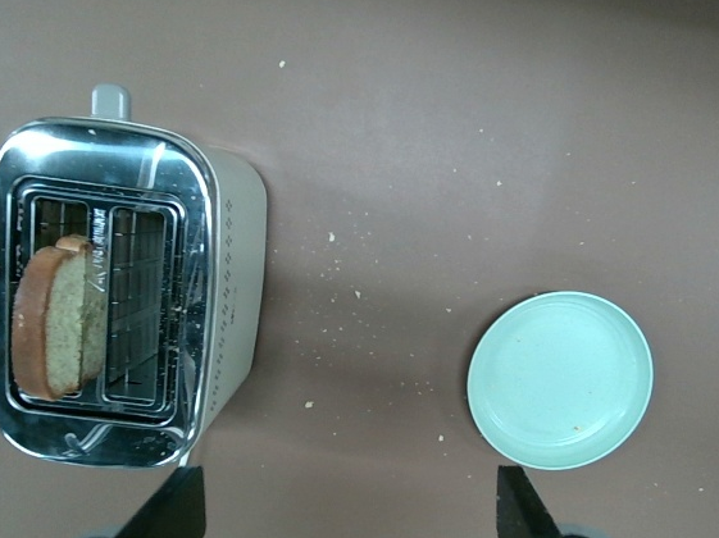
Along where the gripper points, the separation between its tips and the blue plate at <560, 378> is 0.373 metres.
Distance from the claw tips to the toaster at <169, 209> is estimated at 0.242 metres.
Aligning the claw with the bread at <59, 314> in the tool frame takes 0.192 metres left and 0.033 metres up.
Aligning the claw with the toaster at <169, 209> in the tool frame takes 0.133 metres left and 0.100 metres up.
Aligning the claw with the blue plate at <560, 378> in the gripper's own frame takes 0.203 metres right and 0.069 metres down.
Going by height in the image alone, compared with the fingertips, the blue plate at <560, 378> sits higher.
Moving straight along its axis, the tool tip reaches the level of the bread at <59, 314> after 0.146 metres.
